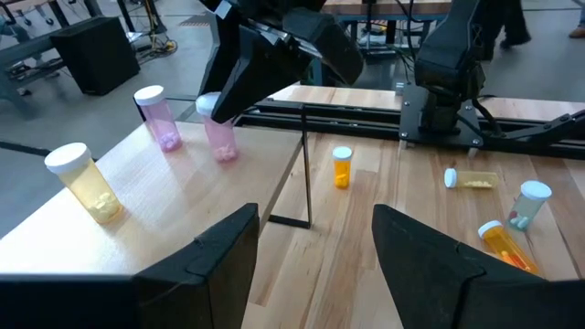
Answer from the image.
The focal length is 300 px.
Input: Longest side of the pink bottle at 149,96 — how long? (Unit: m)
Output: It measures roughly 0.064 m.
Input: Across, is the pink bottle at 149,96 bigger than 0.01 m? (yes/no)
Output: yes
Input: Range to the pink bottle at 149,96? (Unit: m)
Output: Around 0.269 m.
